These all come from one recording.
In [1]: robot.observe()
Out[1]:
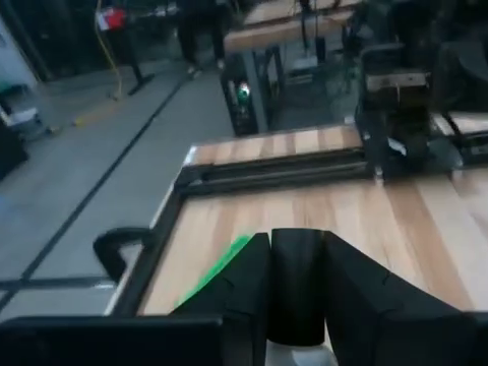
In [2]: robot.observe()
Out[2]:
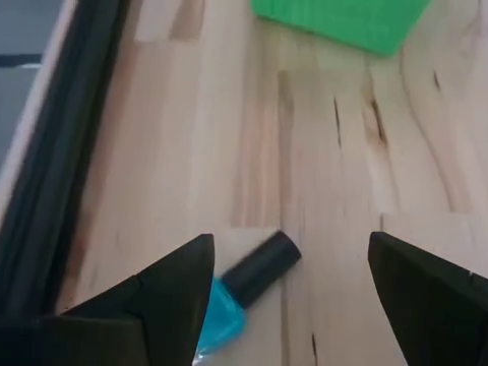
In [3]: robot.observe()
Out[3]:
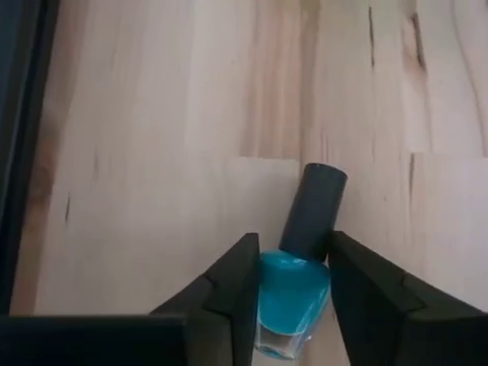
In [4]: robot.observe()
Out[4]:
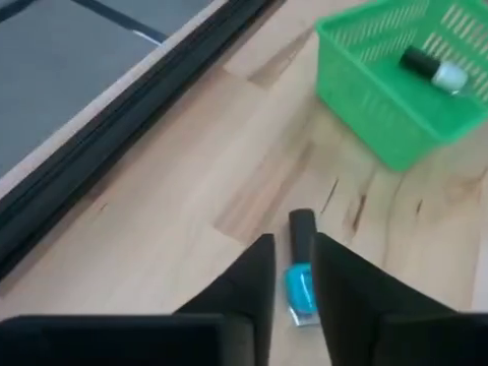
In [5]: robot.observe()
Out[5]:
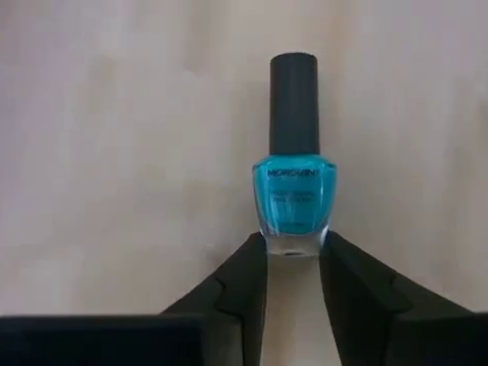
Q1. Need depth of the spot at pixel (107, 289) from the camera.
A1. 0.12 meters

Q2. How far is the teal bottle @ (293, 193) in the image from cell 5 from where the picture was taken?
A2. 0.10 meters

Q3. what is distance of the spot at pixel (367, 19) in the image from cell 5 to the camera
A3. 0.12 meters

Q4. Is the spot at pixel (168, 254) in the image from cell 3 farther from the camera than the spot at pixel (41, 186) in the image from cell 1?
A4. no

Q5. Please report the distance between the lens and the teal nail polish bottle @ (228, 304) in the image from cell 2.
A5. 0.13 meters

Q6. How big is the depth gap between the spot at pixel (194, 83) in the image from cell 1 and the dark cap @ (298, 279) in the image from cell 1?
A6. 4.02 meters

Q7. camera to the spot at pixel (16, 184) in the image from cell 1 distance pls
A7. 2.92 meters

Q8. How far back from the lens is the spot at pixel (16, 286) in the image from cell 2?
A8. 0.13 meters

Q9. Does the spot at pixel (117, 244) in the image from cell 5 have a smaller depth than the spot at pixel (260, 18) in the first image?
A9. yes

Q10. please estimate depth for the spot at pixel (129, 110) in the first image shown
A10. 3.82 meters

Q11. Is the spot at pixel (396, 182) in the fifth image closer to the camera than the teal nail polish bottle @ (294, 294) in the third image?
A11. no

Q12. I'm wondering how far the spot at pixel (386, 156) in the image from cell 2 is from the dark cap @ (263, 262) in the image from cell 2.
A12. 0.08 meters

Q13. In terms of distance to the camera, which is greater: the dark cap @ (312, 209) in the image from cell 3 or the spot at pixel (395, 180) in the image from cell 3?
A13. the spot at pixel (395, 180) in the image from cell 3

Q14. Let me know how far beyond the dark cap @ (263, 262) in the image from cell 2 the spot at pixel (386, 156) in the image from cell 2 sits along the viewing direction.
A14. 0.02 meters

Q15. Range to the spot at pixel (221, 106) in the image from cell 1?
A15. 3.32 meters

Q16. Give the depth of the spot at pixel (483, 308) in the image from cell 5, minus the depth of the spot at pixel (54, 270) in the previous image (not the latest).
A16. -0.07 meters

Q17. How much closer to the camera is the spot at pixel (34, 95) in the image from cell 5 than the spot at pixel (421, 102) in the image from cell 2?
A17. 0.04 meters

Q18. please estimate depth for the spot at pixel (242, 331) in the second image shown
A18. 0.13 meters

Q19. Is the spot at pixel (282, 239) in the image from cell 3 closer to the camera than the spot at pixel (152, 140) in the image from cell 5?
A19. yes

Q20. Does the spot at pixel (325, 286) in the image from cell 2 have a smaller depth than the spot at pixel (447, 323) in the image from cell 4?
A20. no

